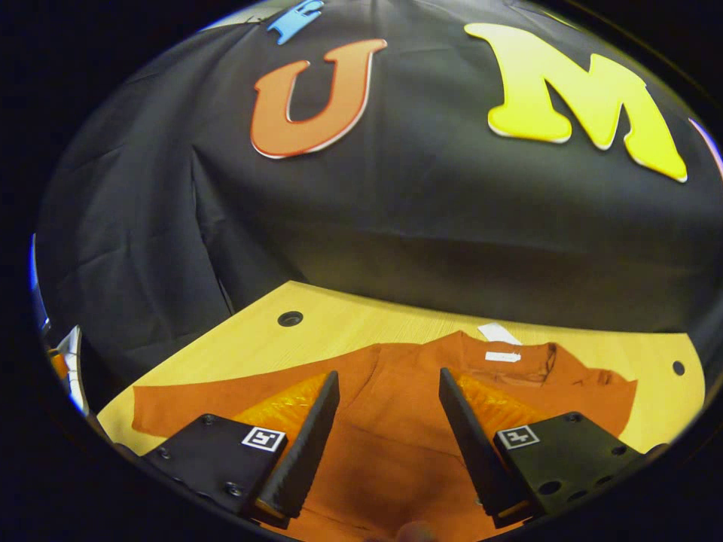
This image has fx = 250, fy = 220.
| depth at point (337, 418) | 9.7 inches |
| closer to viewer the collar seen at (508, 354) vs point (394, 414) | point (394, 414) |
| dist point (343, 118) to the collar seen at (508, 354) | 20.1 inches |
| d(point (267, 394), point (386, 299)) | 12.8 inches |
